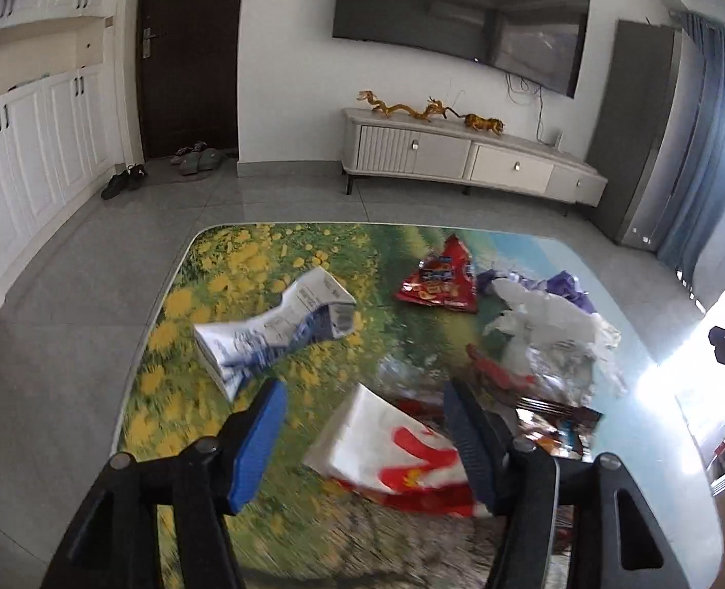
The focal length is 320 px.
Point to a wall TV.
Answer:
(462, 21)

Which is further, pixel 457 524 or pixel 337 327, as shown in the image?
pixel 337 327

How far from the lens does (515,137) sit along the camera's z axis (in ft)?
5.393

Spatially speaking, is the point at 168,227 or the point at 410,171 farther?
the point at 410,171

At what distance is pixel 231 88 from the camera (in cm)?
172.8

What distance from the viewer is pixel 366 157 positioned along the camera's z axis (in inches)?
56.34

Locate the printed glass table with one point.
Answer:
[226, 283]

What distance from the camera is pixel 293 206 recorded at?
1421 mm

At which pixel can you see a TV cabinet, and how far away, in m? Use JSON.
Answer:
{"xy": [473, 159], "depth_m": 1.502}

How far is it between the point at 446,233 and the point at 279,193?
4.297ft

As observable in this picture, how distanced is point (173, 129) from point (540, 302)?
2600 mm

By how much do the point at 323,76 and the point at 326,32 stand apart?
0.256m

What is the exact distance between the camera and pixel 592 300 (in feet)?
1.132

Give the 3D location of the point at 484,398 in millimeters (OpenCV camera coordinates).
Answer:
(86, 73, 203)

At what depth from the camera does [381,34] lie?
1.177 metres

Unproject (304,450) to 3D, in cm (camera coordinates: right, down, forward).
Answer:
(-3.9, 10.3, 18.9)

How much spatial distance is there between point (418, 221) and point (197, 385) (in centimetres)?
133.1

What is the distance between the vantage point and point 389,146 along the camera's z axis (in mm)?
1406

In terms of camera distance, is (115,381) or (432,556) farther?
(115,381)

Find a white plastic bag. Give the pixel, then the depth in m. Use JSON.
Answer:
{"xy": [550, 324], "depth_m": 0.230}

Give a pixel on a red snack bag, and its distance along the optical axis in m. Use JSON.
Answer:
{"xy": [439, 280], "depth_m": 0.308}

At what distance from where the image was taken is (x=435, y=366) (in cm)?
25.1
